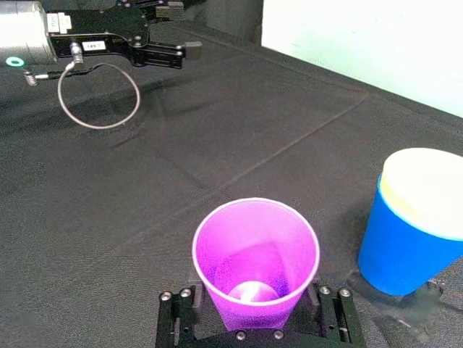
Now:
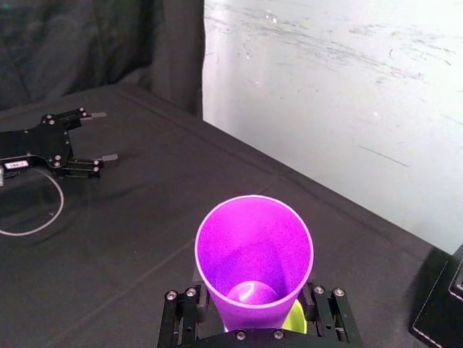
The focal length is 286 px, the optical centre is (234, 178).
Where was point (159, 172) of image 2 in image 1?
[230, 91]
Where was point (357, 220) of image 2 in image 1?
out of view
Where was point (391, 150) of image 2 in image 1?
out of view
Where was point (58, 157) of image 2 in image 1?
[138, 38]
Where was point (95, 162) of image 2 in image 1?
[178, 47]
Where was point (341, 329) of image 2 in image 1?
on the gripper
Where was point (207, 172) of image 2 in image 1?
[283, 92]
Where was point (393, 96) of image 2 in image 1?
out of view
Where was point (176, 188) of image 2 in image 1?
[252, 105]
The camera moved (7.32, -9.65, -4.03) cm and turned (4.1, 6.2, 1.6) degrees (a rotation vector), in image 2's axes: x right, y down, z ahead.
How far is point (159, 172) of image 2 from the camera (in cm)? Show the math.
Match in image 1: (230, 91)
Lens distortion: small
With the camera's turn undone = (230, 91) rotated by (-4.1, -6.2, -1.6) degrees = (197, 113)
Disparity in y = 113 - 172 = -59 px
Pixels from centre = 113 - 178 = -65 px
Depth = (focal length × move down - pixels from centre × move ahead) / disparity = (286 × (-9.65) - (-65) × (-4.03)) / (-59) = (-2759.9 - 261.95) / (-59) = -3021.85 / (-59) = 51.2 cm
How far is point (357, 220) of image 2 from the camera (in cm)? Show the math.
Match in image 1: out of view, so can't triangulate
Depth ≈ 43.9 cm
